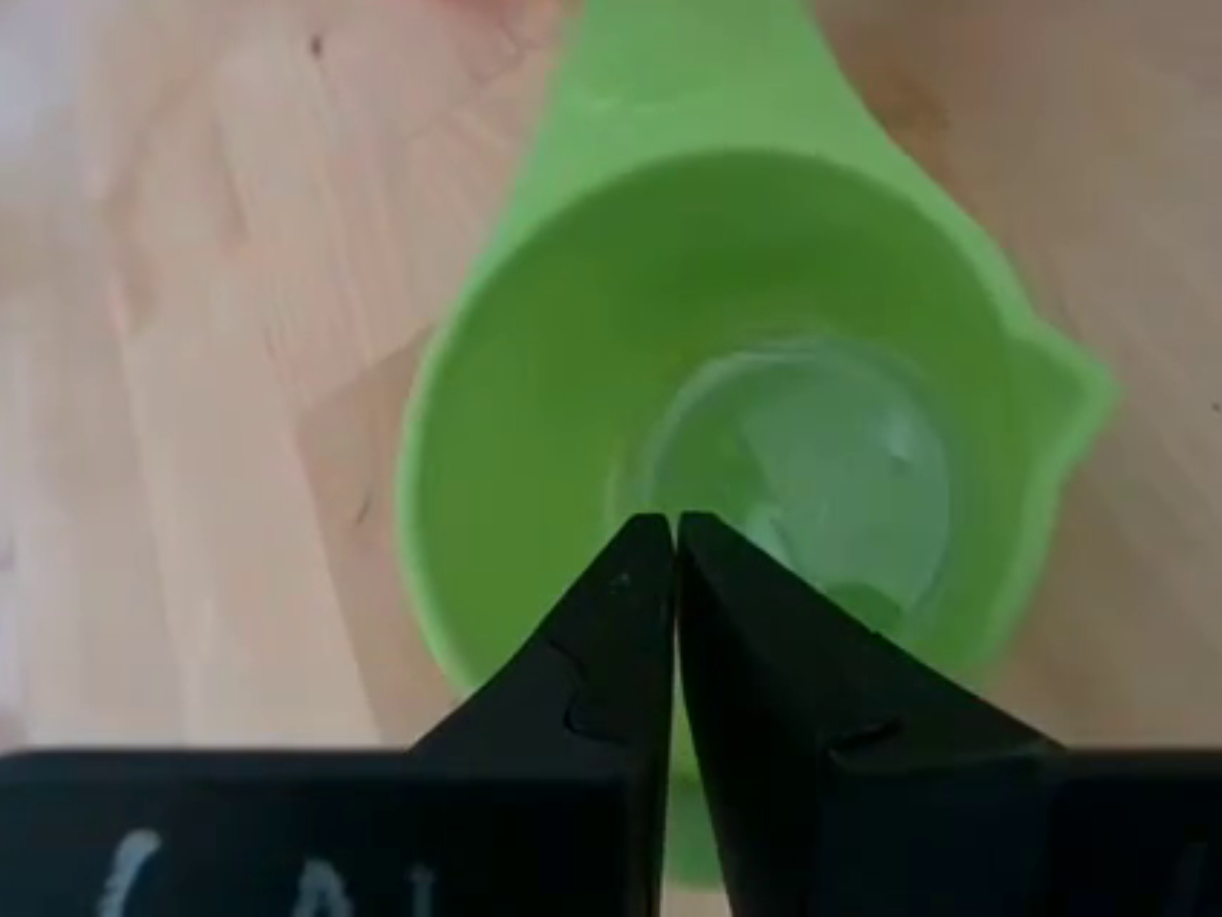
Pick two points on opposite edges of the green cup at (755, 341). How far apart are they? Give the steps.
Actual size ≈ 8.3 cm
Endpoints: (498, 233), (1066, 473)
Size in the image = √((1066 - 498)² + (473 - 233)²) = 617 px
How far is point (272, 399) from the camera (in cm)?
20.6
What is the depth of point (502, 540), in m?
0.130
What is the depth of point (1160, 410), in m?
0.125
